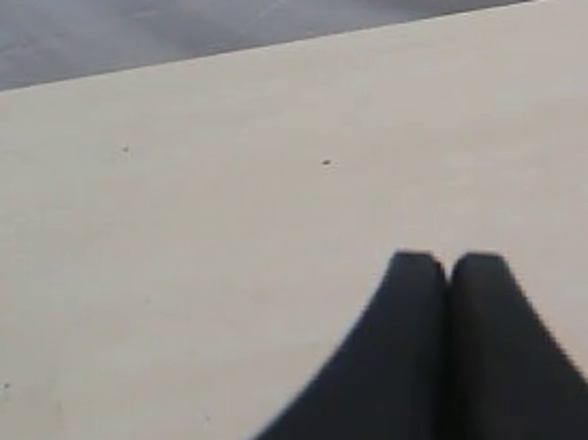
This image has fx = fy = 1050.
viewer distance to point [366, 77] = 654 mm.
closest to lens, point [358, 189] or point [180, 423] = Point [180, 423].
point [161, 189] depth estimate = 598 mm.
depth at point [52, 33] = 1260 mm.
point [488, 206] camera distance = 512 mm.
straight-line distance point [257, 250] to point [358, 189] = 64 mm.
